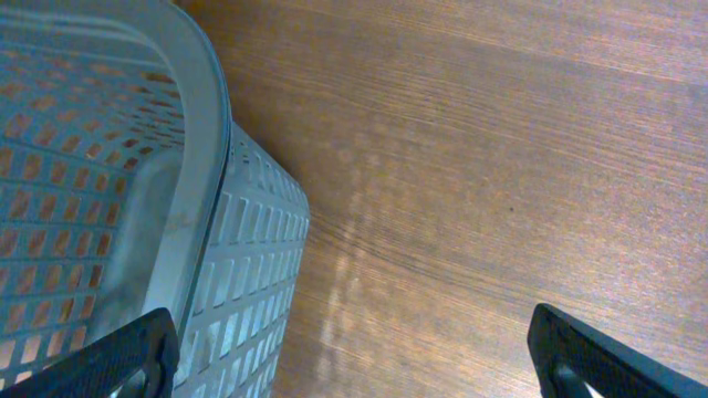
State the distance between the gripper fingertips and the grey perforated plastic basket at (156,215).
41.6 cm.
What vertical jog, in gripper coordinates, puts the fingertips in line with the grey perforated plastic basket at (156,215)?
Down: 13.5 cm.
